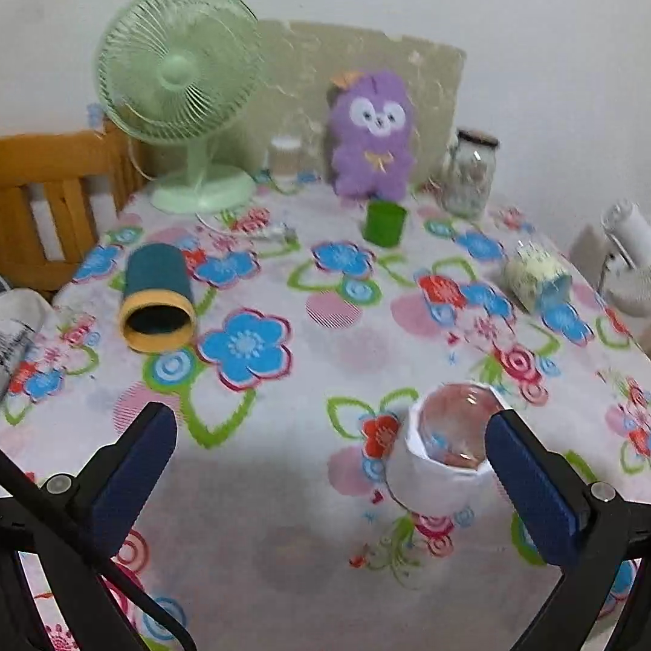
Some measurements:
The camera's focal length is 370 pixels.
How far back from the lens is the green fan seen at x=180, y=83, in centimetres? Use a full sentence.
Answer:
The green fan seen at x=180, y=83 appears at a camera distance of 34.9 cm.
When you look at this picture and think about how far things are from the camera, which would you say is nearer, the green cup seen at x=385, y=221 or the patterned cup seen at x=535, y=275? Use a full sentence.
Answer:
Comparing how far the green cup seen at x=385, y=221 and the patterned cup seen at x=535, y=275 are from the camera, the nearer is the patterned cup.
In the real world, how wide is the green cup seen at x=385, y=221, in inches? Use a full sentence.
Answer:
The span of the green cup seen at x=385, y=221 from edge to edge is 1.9 in.
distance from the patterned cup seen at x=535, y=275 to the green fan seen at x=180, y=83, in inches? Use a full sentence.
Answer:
The vector from the patterned cup seen at x=535, y=275 to the green fan seen at x=180, y=83 has a length of 17.9 in.
